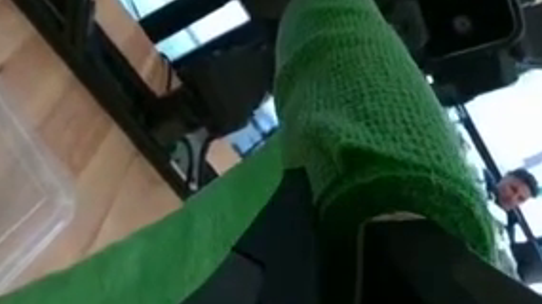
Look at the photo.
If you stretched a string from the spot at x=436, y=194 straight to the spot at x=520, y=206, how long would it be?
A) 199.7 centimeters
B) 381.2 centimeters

B)

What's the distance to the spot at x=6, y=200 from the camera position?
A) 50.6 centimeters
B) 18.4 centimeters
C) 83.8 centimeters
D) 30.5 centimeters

A)

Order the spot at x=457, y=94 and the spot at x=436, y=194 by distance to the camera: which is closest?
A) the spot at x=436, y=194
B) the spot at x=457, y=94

A)

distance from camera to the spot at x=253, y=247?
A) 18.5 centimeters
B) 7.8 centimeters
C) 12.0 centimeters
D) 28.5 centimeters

B)

